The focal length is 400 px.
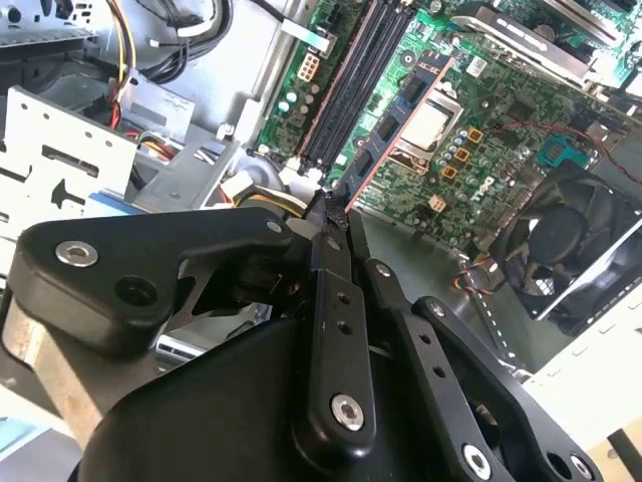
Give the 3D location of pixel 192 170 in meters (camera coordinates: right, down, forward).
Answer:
(-0.090, -0.049, 0.278)

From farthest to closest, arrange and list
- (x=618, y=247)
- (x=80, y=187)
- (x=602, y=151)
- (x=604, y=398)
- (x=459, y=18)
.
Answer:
(x=604, y=398) > (x=602, y=151) > (x=459, y=18) > (x=618, y=247) > (x=80, y=187)

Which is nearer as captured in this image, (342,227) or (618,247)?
(342,227)

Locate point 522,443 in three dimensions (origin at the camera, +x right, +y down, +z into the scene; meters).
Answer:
(0.041, 0.041, 0.080)

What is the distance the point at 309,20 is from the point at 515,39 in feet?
0.49

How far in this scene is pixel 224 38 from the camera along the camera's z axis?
319mm

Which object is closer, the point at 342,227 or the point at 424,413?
the point at 424,413

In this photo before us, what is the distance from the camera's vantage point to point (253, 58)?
32.6cm

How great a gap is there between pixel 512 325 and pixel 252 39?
1.008 ft

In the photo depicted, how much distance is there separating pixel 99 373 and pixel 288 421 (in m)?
0.03

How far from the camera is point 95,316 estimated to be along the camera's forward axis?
0.06 m

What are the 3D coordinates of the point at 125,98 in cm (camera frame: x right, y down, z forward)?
(-14.1, -10.3, 28.7)

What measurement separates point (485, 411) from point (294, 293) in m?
0.06

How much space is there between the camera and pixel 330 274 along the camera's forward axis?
0.10m

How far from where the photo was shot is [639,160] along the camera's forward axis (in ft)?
0.89

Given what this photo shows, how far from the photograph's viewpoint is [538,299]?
10.49 inches

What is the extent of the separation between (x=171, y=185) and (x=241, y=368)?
204mm

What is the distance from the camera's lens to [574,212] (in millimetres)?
271

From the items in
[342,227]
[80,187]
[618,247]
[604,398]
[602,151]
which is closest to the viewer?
[342,227]

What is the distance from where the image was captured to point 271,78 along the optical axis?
0.33m

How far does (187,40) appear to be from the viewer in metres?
0.29

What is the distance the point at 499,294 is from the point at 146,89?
0.32 metres

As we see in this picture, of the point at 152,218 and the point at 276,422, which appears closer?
the point at 276,422
